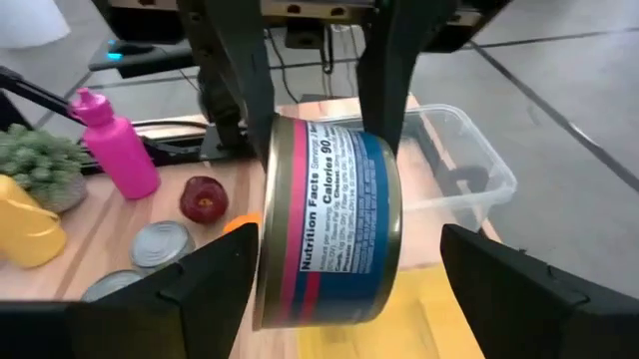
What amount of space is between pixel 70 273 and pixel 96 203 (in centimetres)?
14.8

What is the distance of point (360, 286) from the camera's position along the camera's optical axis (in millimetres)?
107

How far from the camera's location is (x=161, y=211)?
55.7 centimetres

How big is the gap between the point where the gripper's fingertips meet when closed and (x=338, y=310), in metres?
0.03

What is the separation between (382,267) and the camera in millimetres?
107

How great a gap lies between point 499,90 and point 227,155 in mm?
2467

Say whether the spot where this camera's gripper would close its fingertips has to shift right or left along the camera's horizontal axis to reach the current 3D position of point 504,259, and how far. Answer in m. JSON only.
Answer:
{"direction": "right", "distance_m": 0.034}

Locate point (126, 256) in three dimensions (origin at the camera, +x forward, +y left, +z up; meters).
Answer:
(0.491, 0.295, -0.115)

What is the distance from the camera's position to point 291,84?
8.701ft

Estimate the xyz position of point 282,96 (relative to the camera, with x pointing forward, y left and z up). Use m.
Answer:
(2.488, 0.291, 0.651)

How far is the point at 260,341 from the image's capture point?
1.282ft

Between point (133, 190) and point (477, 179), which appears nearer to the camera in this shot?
point (477, 179)

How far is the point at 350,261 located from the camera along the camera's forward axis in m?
0.10

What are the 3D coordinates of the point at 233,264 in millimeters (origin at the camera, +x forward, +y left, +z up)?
(83, 22, -21)

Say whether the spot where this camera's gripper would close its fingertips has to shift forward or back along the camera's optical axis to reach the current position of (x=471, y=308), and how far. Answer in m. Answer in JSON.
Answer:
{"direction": "back", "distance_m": 0.021}

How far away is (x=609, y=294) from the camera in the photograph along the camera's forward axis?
61 millimetres

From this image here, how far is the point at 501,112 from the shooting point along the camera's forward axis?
2.24 metres

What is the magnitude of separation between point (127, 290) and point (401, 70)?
0.407 feet

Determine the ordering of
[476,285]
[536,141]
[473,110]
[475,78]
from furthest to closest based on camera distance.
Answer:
[475,78], [473,110], [536,141], [476,285]

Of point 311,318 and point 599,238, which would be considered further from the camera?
point 599,238

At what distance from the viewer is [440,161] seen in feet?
1.90

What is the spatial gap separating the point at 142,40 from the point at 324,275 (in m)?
0.14

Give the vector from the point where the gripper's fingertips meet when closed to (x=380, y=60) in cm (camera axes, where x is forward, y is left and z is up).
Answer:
(3.0, -1.6, 7.0)

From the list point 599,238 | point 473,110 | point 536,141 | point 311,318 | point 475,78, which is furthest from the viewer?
point 475,78

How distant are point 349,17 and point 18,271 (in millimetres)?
610

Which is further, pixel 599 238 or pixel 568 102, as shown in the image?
pixel 568 102

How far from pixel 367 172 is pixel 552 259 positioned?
5.441ft
